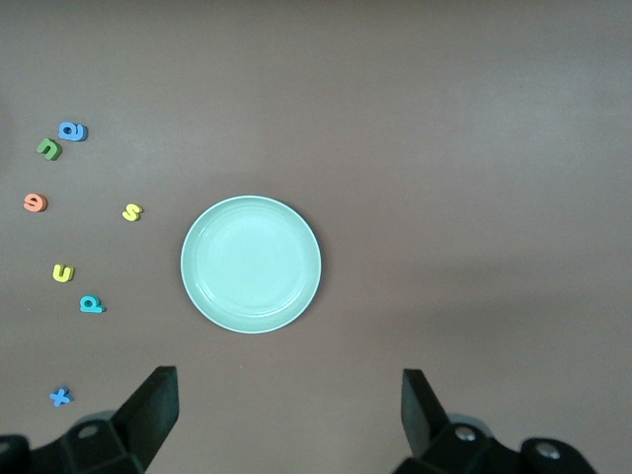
Width of the blue plate greater than 300 mm? Return JSON.
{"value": false}
So how far away from us is the blue plate in this picture? [mm] Return JSON.
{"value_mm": 560}
